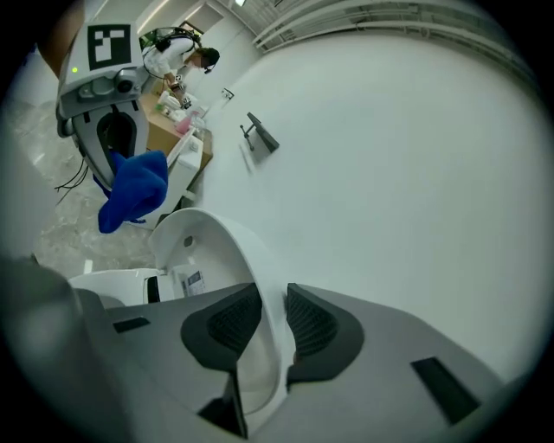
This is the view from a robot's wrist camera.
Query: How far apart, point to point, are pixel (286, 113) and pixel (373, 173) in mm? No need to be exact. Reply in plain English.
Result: They're about 533mm apart.
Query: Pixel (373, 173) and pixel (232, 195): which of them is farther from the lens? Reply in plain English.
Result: The more distant is pixel (232, 195).
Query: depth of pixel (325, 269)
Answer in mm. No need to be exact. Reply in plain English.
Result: 283mm from the camera.
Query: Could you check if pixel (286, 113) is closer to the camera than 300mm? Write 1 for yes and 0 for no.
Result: 0
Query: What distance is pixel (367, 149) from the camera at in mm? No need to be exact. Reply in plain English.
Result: Its depth is about 295mm.
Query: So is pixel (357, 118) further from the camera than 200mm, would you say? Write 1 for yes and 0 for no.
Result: 1
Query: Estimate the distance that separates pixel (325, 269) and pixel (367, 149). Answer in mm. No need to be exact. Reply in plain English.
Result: I get 340mm.
